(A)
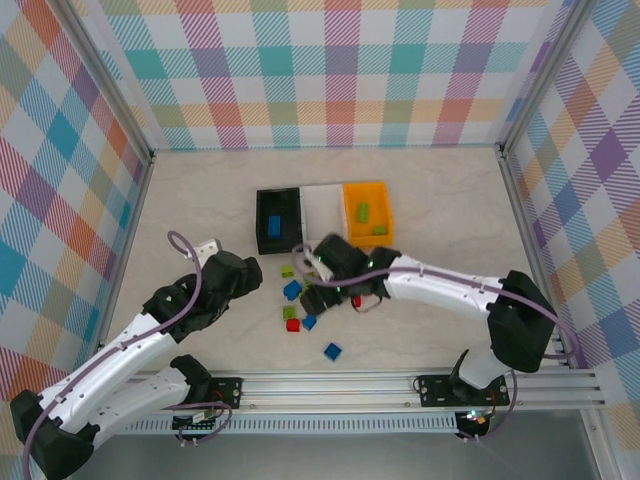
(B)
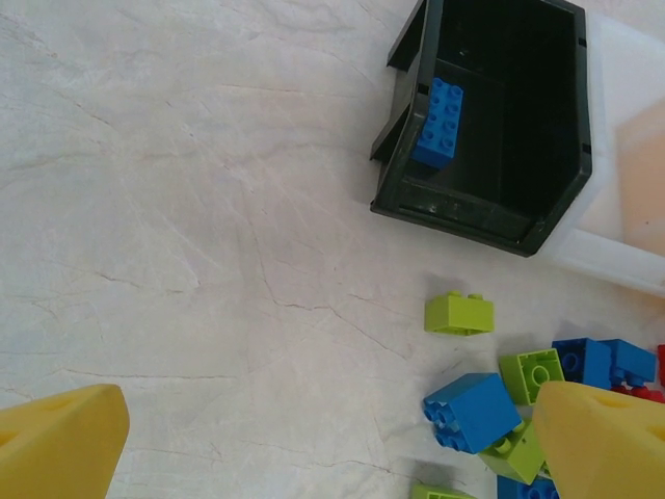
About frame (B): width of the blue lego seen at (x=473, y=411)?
5.0 centimeters
